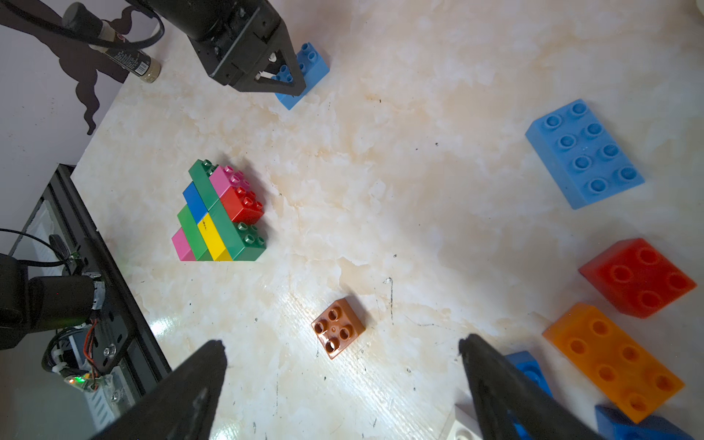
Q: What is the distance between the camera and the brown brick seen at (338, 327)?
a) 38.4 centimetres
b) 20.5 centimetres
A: b
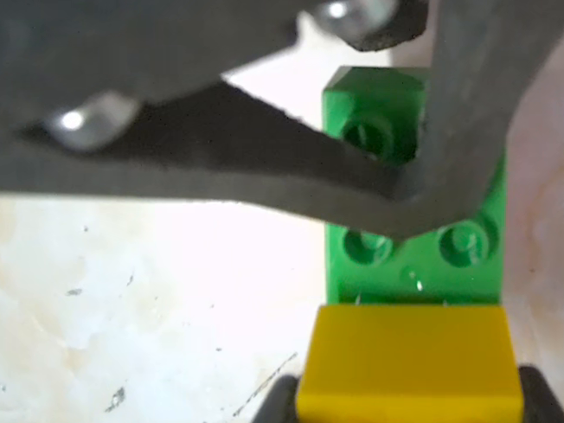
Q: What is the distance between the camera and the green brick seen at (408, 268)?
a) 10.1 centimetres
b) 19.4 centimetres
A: a
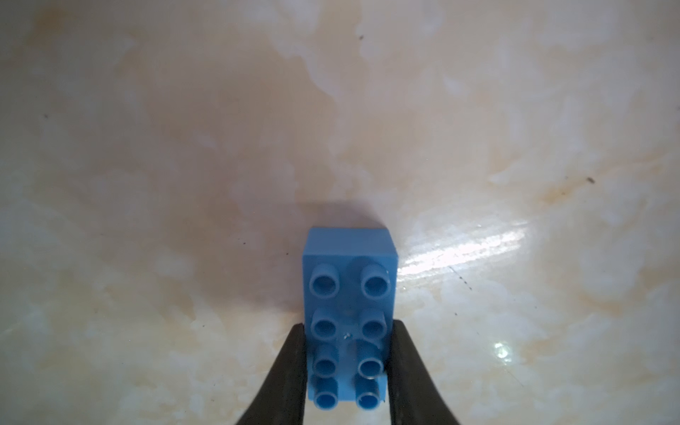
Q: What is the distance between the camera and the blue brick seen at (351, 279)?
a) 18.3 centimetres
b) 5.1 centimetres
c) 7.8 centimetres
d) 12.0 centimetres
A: c
